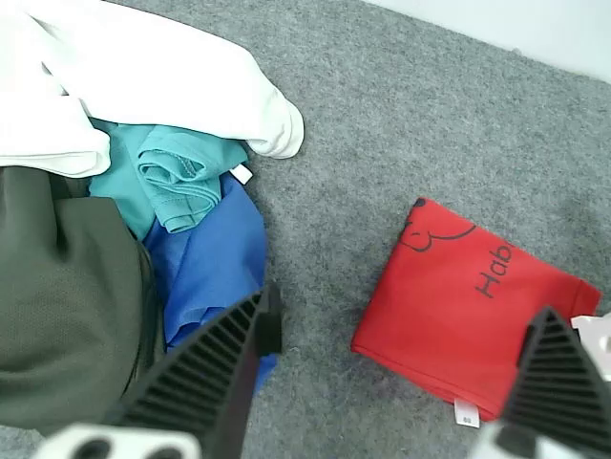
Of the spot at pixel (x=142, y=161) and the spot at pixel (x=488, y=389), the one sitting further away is the spot at pixel (x=488, y=389).
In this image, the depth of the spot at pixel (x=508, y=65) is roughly 44.8 centimeters.
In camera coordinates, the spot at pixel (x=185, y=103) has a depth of 27.4 centimeters.
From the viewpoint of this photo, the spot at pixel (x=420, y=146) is 38.8 centimeters away.
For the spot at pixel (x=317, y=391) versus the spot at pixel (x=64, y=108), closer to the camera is the spot at pixel (x=64, y=108).
